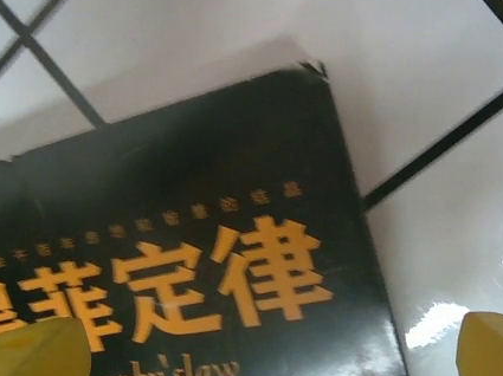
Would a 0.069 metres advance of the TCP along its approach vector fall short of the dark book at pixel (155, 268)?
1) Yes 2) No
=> 2
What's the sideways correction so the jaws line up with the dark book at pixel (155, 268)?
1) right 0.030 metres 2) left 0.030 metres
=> 2
